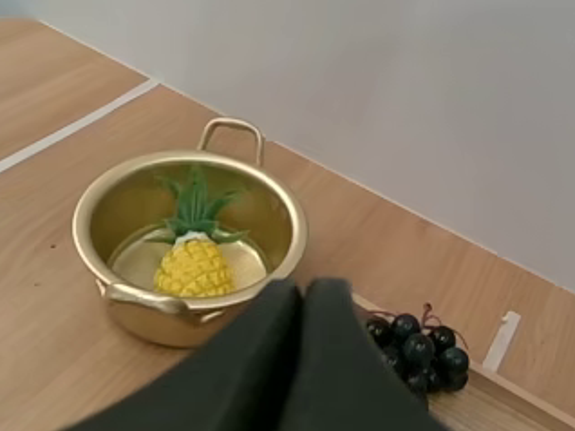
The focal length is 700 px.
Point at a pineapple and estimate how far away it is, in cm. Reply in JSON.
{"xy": [194, 270], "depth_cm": 49.1}
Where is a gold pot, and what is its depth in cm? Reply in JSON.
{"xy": [125, 203], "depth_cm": 55.3}
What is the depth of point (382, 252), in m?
0.634
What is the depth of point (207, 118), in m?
0.742
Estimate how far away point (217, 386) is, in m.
0.075
